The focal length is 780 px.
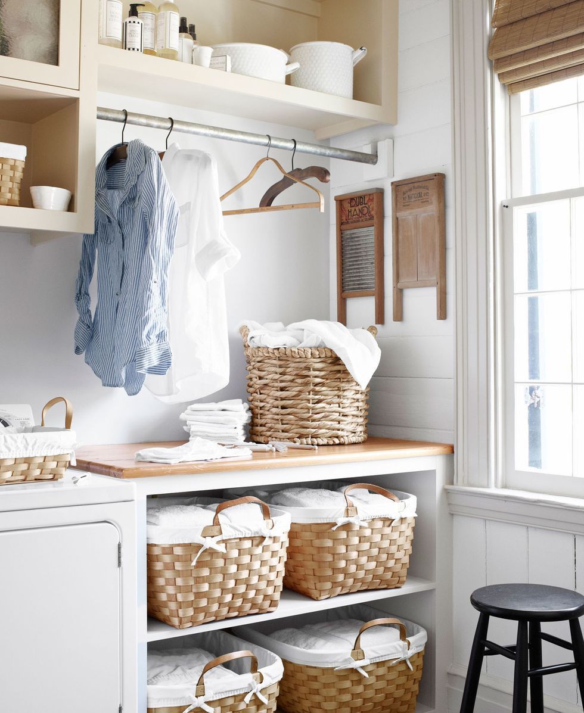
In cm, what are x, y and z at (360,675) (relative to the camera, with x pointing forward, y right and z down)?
(231, 20, 94)

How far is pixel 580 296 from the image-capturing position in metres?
2.32

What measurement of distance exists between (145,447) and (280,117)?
1284mm

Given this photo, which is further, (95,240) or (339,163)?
(339,163)

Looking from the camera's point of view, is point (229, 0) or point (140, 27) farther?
point (229, 0)

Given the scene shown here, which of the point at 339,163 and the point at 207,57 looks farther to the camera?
the point at 339,163

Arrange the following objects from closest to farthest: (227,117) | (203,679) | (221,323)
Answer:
1. (203,679)
2. (221,323)
3. (227,117)

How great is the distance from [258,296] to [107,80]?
3.03 feet

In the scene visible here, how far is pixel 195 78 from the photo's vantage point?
2428 millimetres

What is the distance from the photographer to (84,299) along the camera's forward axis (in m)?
2.37

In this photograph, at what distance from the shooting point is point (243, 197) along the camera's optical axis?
9.42 ft

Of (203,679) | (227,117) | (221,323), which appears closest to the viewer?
(203,679)

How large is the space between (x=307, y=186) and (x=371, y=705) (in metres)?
1.78

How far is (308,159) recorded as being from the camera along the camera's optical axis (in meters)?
3.05

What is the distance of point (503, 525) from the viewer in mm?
2439

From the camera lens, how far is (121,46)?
7.73ft

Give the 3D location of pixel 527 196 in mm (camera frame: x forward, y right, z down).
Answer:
(2453, 738, -502)

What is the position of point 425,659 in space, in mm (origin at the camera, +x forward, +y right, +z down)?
(2594, 441, 1005)

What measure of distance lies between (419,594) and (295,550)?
561mm

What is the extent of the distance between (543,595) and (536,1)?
1706mm

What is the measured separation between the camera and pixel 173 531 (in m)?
1.98

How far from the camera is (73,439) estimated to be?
71.3 inches

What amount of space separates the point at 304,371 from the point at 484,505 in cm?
71
